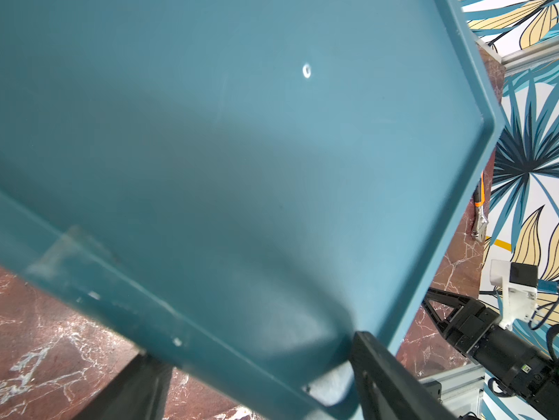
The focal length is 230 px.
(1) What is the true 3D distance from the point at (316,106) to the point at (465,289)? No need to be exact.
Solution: 70 cm.
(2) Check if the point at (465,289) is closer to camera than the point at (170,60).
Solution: No.
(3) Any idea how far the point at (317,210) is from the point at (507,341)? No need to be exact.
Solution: 40 cm.
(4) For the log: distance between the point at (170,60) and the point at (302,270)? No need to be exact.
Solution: 8 cm.
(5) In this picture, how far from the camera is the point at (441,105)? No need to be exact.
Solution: 14 cm.
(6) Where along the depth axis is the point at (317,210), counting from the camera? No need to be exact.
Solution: 10 cm.
